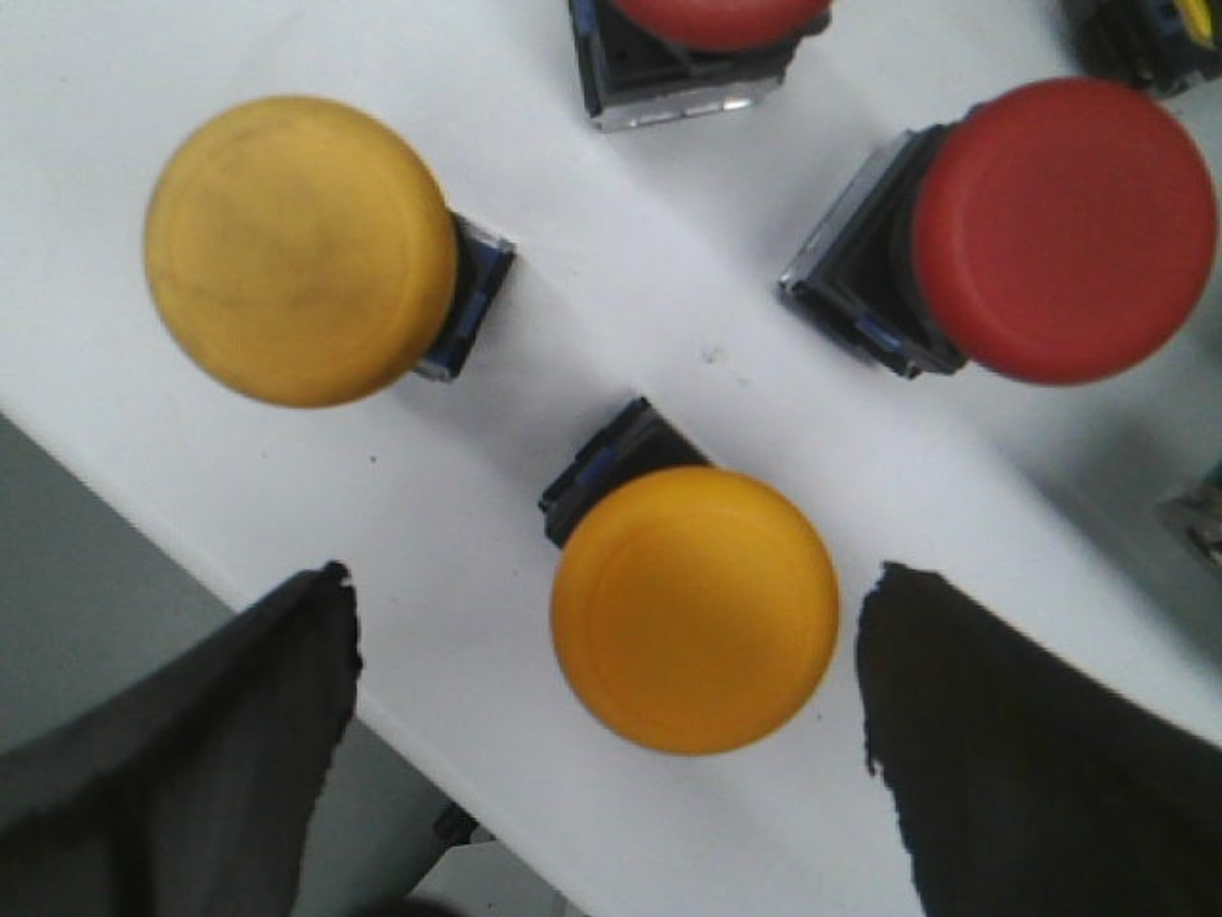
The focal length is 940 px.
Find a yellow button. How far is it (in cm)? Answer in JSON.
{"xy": [302, 249], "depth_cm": 11.6}
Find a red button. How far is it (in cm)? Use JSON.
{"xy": [1066, 214], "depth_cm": 11.8}
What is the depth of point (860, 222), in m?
0.16
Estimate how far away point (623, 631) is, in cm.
12.2
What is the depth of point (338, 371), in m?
0.12
